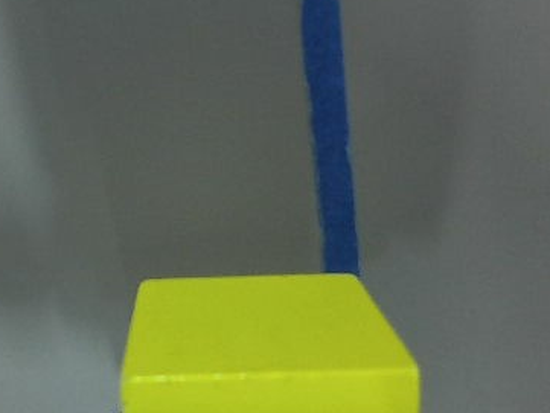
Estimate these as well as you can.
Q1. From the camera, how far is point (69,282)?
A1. About 18.4 cm from the camera.

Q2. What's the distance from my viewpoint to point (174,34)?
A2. Approximately 17.3 cm.

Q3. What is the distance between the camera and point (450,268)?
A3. 19.8 cm or so.

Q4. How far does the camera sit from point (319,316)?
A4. It's about 13.8 cm away.

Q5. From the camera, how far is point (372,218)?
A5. 19.2 cm or so.

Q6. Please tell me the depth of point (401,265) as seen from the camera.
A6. Point (401,265) sits about 19.6 cm away.

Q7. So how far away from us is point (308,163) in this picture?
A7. Approximately 18.6 cm.

